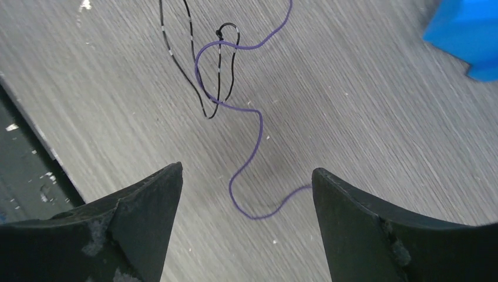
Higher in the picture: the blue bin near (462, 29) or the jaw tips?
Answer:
The blue bin near (462, 29)
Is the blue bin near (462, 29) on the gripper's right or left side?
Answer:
Right
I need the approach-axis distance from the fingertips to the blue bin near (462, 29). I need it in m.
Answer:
Around 0.080 metres
